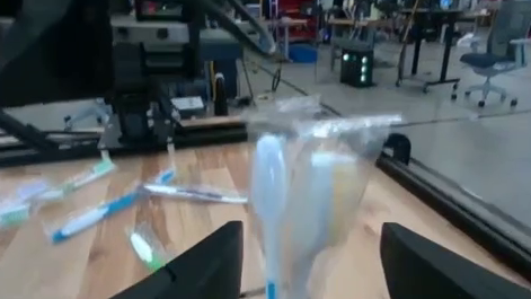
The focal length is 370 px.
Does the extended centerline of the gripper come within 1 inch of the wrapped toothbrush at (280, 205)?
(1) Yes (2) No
(1) Yes
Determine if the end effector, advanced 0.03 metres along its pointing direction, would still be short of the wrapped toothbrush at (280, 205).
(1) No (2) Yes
(1) No
